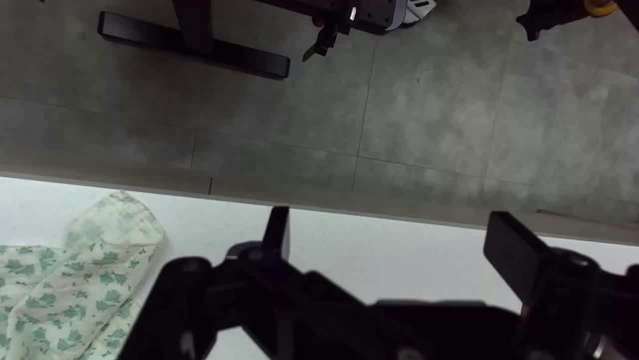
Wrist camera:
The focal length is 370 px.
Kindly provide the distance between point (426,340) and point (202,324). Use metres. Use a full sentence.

Measured point to point, point (426,340) and point (202,324) are 0.060 m apart.

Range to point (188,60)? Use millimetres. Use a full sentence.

The z-distance from the camera to point (188,60) is 1238 mm.

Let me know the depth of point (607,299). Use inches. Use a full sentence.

Measured from the camera, point (607,299) is 4.4 in away.

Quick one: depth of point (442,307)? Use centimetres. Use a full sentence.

The estimated depth of point (442,307) from the camera is 9.6 cm.

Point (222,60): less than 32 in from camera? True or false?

False.

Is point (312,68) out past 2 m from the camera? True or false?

False.

